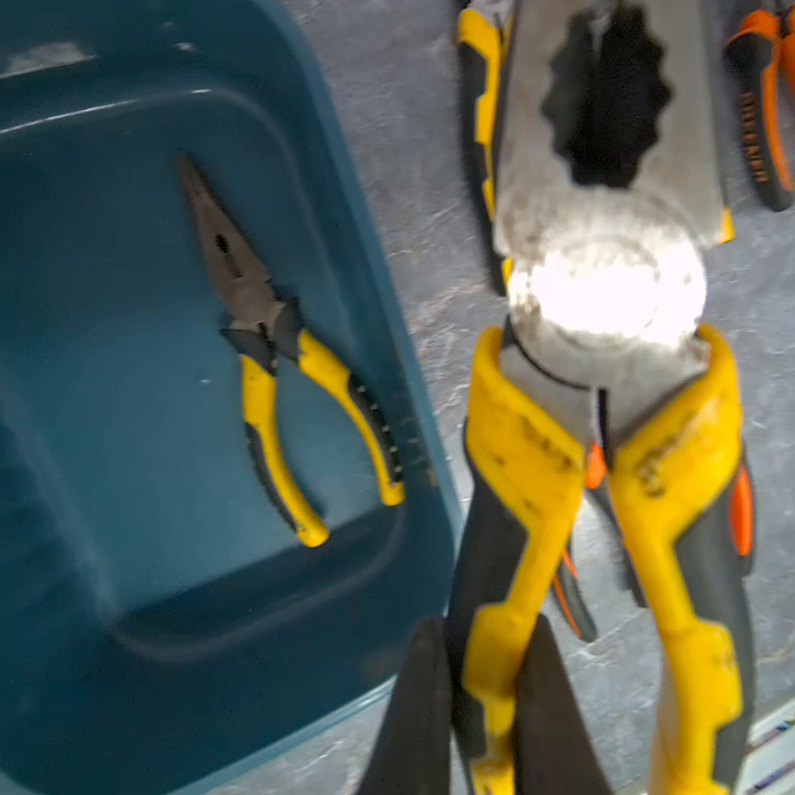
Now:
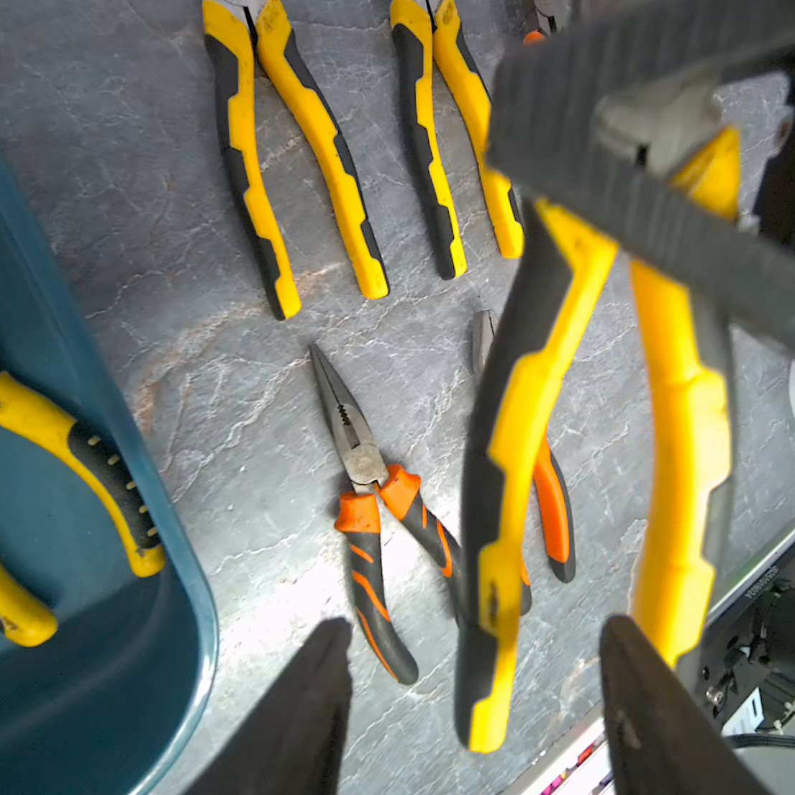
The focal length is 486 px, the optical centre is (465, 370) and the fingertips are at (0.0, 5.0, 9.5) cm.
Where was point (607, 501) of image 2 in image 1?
[789, 501]
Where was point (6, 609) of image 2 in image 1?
[299, 514]
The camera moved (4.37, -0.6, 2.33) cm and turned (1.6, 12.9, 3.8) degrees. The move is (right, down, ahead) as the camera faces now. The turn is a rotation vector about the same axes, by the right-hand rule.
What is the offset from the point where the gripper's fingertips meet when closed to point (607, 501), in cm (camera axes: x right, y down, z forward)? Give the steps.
In image 1: (789, 501)
Lens distortion: small
Corrected for the turn = (789, 501) rotated by (-1.6, -12.9, -3.8) degrees = (658, 484)
Shift in x = 658 - 607 = 51 px
Pixels from centre = 658 - 465 = 193 px
Depth = (focal length · move right - pixels from centre · move ahead) / shift = (486 · 4.37 - 193 · 2.33) / 51 = (2123.82 - 449.69) / 51 = 1674.13 / 51 = 32.8 cm
Right of the camera ≈ 9.5 cm
Down from the camera ≈ 8.3 cm
From the fingertips = (right, down, depth) - fingertips = (9.5, 8.3, 32.8) - (0.0, 5.0, 9.5) = (9.5, 3.3, 23.3) cm
Between the fingers? no
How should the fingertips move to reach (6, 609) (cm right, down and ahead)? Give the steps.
In image 1: (299, 514)
Lens distortion: small
Corrected for the turn = (299, 514) rotated by (-1.6, -12.9, -3.8) degrees = (174, 562)
Shift in x = 174 - 6 = 168 px
Pixels from centre = 174 - 465 = -291 px
Depth = (focal length · move right - pixels from centre · move ahead) / shift = (486 · 4.37 - (-291) · 2.33) / 168 = (2123.82 - (-678.03)) / 168 = 2801.85 / 168 = 16.7 cm
Right of the camera ≈ -15.9 cm
Down from the camera ≈ 7.7 cm
From the fingertips = (right, down, depth) - fingertips = (-15.9, 7.7, 16.7) - (0.0, 5.0, 9.5) = (-15.9, 2.7, 7.2) cm
Between the fingers? no
